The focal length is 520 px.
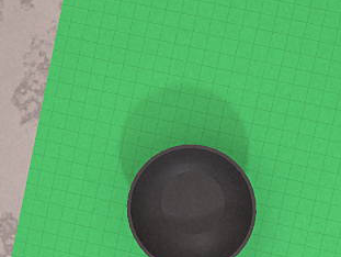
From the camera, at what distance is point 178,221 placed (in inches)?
18.07

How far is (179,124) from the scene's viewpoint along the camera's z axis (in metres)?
0.46

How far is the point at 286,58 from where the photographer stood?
44.9 centimetres

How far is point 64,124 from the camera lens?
0.47 metres

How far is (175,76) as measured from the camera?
459 millimetres

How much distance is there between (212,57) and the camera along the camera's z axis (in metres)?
0.46

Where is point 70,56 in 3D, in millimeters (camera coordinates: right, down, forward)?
(-89, -64, 466)

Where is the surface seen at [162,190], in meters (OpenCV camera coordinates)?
(-0.007, 0.055, 0.459)

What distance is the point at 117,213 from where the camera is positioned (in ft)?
1.53

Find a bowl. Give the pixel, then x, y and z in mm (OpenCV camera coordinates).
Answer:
(191, 209), at (19, 71, 457)

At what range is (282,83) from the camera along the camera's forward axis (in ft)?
1.48
